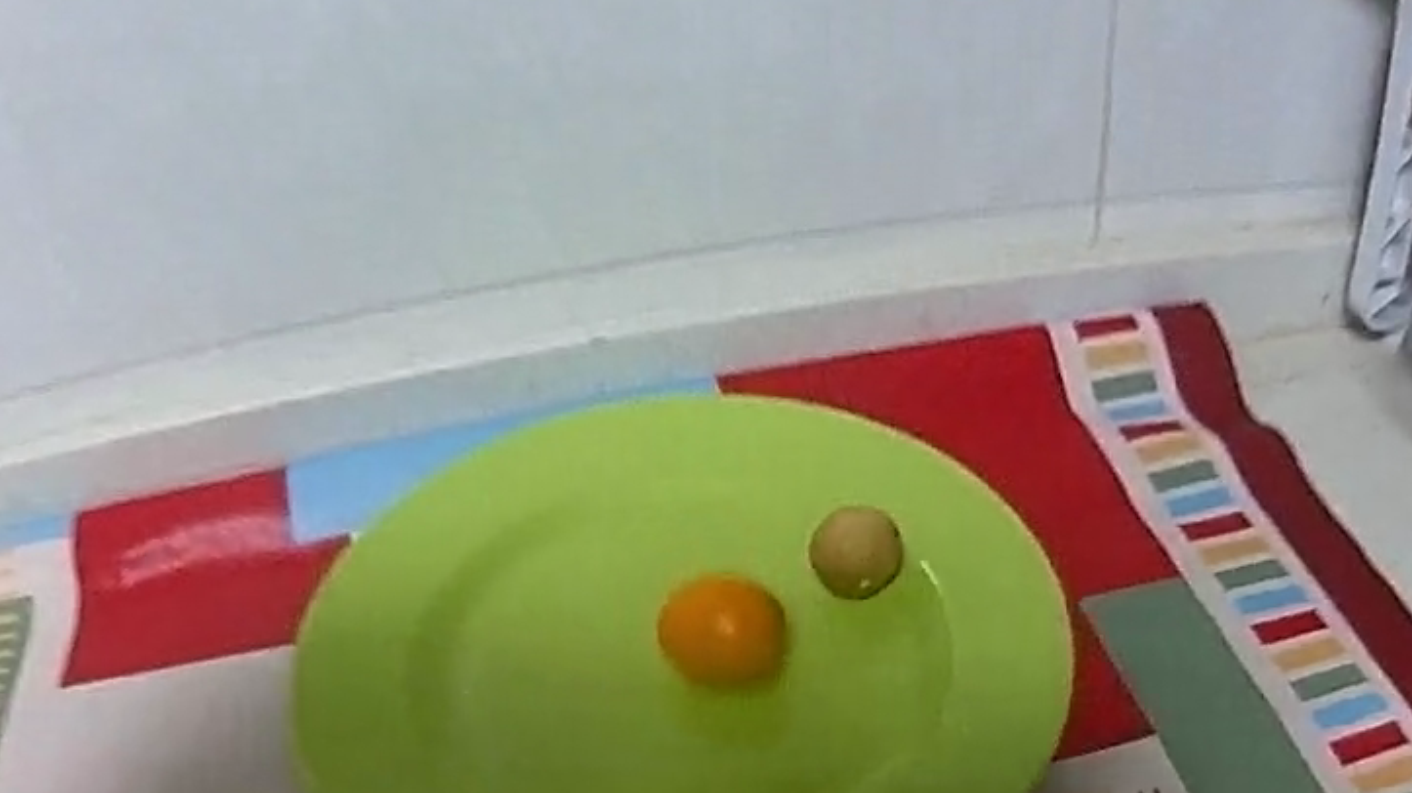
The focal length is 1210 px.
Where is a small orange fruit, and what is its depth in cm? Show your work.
Position in the image: (717, 629)
Edge pixels: (657, 630), (786, 630)
Apparent span = 786 - 657 = 129 px
Actual span ≈ 3.4 cm
Distance from the camera = focal length · actual span / apparent span = 1210 · 3.4 / 129 = 31.9 cm
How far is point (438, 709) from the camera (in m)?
0.339
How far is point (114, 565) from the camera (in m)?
0.407
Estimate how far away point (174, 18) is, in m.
0.332
